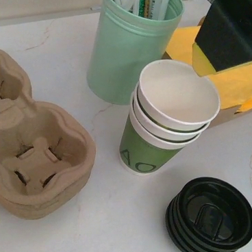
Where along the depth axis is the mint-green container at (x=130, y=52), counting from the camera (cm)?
35.4
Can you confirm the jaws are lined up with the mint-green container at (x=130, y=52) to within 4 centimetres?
Yes.
